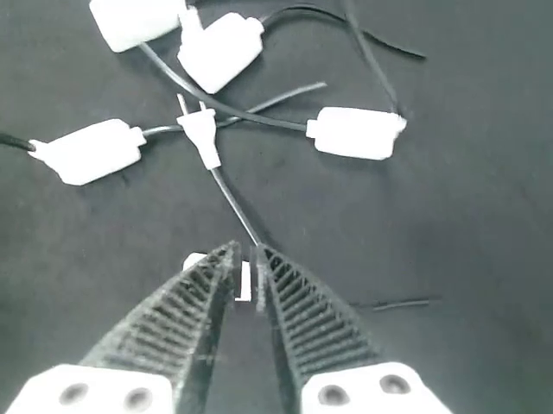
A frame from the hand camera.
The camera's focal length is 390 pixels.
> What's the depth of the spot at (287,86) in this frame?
282 millimeters
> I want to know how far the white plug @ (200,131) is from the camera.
272 millimeters
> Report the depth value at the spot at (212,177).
278 millimeters
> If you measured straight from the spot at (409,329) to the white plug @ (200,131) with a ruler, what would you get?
207 millimeters
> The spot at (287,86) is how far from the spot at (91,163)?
143 millimeters
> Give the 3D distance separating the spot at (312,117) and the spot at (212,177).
84 millimeters
